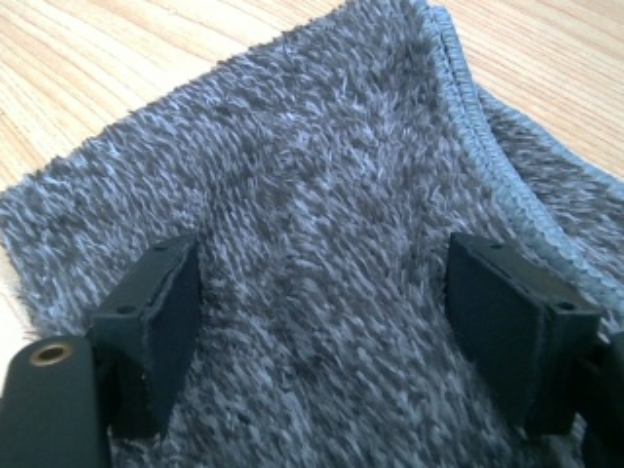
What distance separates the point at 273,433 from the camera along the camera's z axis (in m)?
0.081

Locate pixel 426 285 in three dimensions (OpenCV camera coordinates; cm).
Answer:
(2.6, 1.2, 9.7)

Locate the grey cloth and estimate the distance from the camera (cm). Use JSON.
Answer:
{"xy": [332, 195], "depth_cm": 10.7}

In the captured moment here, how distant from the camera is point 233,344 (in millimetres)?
88

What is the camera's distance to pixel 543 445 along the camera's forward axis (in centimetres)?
8.2

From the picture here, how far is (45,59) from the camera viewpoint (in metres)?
0.146

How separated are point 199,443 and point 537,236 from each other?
3.45 inches

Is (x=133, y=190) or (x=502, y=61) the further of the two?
(x=502, y=61)

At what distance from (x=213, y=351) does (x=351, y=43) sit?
10.9 centimetres

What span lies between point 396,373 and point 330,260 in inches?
1.10

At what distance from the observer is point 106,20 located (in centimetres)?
15.8

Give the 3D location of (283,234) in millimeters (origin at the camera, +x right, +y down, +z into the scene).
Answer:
(-7, 0, 101)

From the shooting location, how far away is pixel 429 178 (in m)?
0.112

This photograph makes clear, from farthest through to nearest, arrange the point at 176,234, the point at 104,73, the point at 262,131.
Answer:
1. the point at 104,73
2. the point at 262,131
3. the point at 176,234

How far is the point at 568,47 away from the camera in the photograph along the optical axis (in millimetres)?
167

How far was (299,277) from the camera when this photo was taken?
9.5 cm

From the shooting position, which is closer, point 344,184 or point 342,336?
point 342,336

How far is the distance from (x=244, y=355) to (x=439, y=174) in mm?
67
